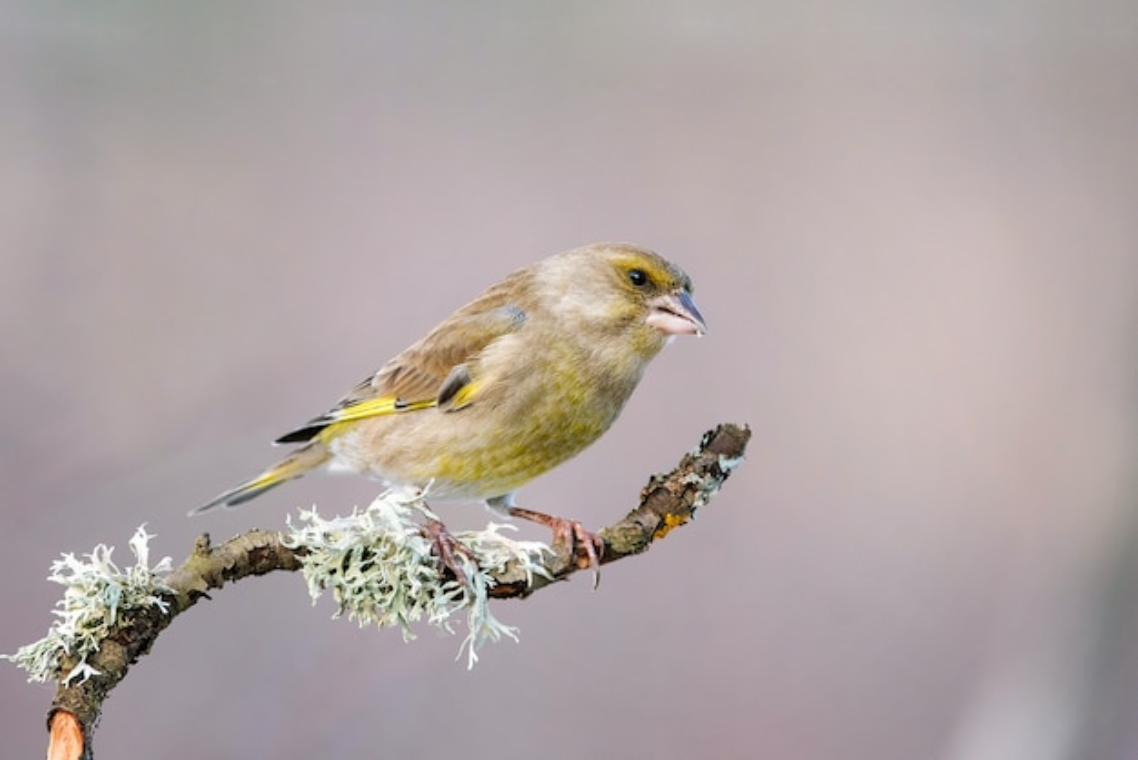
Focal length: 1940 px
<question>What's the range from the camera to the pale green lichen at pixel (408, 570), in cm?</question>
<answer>45.8 centimeters</answer>
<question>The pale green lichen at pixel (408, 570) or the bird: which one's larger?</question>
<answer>The bird</answer>
